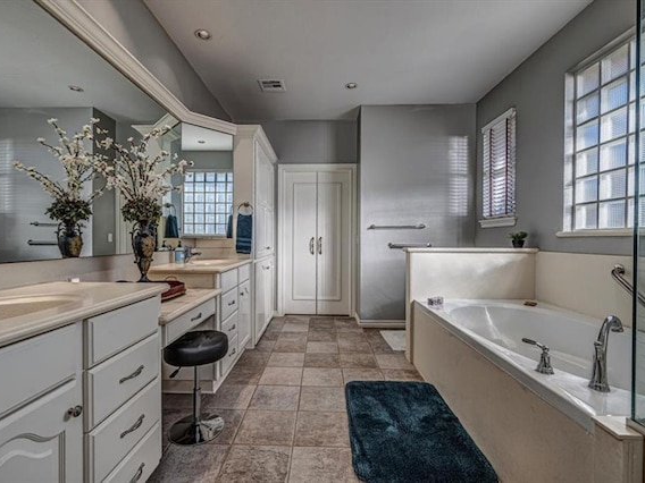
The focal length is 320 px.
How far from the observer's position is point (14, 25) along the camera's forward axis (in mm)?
1167

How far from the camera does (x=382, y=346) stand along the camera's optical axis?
10.6 feet

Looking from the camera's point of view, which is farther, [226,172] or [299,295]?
[299,295]

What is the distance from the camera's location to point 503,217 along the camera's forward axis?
3272mm

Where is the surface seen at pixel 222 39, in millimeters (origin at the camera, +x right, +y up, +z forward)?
(-802, 1612, 2500)

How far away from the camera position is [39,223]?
133 cm

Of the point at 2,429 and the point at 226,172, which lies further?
the point at 226,172

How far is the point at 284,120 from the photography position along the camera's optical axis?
4.27 meters

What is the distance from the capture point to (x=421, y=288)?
2.74 m

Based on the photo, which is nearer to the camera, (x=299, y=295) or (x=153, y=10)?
(x=153, y=10)

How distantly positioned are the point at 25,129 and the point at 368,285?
3.32 meters

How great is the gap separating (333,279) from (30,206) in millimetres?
3440

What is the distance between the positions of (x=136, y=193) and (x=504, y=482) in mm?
2341

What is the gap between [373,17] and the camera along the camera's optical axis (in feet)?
7.57

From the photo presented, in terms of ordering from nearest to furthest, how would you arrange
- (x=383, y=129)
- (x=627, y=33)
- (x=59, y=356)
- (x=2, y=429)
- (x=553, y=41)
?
(x=2, y=429) → (x=59, y=356) → (x=627, y=33) → (x=553, y=41) → (x=383, y=129)

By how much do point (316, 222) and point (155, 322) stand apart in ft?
10.4

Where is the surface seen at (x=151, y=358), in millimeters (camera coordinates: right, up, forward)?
(-698, -480, 1273)

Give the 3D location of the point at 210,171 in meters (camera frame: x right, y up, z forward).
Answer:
(-1.02, 0.63, 2.84)

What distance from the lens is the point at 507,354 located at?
4.96 feet

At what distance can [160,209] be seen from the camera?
2017mm

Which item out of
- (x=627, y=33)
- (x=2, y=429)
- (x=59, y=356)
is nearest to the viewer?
(x=2, y=429)

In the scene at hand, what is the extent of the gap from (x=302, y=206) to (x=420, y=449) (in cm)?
320

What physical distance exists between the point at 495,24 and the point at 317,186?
98.1 inches
